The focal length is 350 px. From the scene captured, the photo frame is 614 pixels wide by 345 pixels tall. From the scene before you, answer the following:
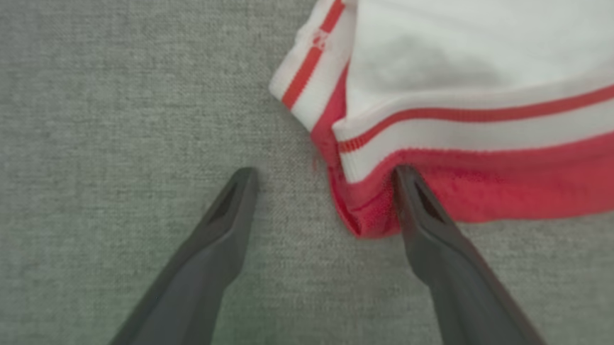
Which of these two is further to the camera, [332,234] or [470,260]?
[332,234]

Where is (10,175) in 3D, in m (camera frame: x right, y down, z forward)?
(-0.084, 0.001, 0.097)

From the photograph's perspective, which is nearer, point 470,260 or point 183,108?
point 470,260

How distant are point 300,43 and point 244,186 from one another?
4.2cm

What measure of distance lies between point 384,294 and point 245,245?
0.132 ft

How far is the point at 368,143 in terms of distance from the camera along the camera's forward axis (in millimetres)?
89

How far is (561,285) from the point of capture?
0.095 metres

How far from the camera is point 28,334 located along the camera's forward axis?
9.6cm

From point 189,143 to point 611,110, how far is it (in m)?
0.114

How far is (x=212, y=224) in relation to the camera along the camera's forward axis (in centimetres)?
8.1

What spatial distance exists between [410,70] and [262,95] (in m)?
0.040

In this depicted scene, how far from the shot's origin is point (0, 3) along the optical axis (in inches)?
3.94

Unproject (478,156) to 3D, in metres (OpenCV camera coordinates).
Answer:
(0.046, -0.004, 0.091)

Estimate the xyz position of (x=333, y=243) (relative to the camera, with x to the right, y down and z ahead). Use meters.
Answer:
(0.007, 0.019, 0.095)

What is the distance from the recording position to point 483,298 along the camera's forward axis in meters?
0.064

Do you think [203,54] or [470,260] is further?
[203,54]

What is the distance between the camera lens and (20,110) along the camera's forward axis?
9.8 cm

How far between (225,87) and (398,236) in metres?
0.064

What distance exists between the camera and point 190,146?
0.096 m

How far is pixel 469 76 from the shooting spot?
8.5 cm

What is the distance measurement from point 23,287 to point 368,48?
0.114 meters
